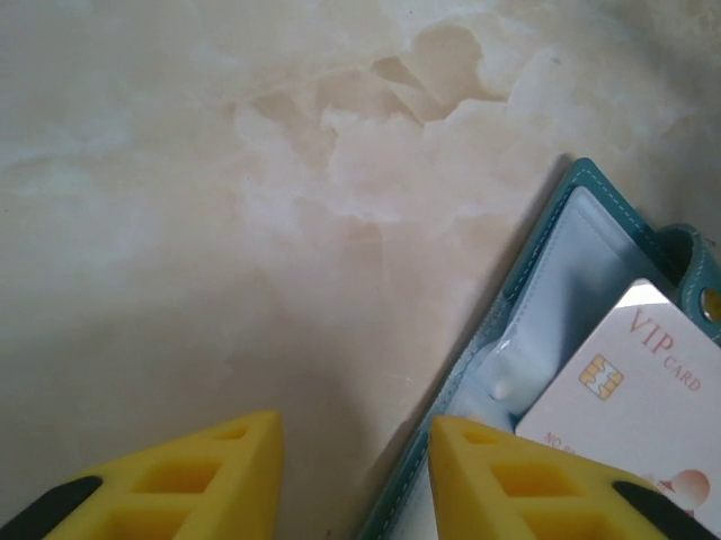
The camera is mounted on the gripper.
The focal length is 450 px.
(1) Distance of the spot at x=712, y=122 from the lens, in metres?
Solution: approx. 0.185 metres
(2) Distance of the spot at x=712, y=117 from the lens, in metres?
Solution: approx. 0.186 metres
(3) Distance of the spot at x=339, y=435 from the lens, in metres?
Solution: approx. 0.101 metres
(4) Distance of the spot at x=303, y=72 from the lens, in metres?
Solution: approx. 0.110 metres
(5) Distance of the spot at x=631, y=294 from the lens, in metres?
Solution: approx. 0.118 metres
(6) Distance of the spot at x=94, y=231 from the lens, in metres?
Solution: approx. 0.086 metres
